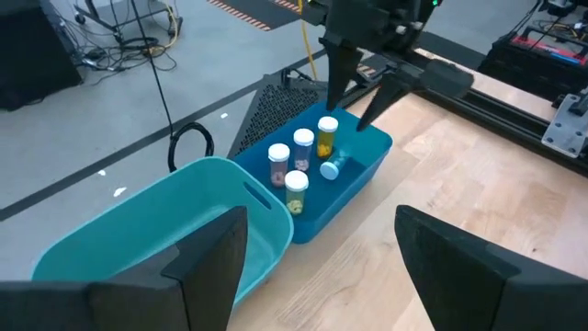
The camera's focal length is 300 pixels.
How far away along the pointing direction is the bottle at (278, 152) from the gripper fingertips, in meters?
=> 0.256 m
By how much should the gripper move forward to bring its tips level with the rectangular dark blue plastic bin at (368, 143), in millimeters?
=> 310 mm
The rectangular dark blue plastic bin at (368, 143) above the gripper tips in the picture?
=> yes
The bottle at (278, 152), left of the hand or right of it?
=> left
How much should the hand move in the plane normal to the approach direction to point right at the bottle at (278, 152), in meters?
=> 0.033 m left and 0.052 m down
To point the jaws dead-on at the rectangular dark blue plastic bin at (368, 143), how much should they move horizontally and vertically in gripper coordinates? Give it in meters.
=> 0.091 m right and 0.055 m down
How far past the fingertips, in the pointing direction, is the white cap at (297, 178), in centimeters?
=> 21.9 cm
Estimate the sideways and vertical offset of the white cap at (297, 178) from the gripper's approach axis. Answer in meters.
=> 0.010 m left and 0.072 m down
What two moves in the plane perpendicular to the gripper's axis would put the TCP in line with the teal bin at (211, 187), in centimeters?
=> 11.2 cm left and 8.8 cm down
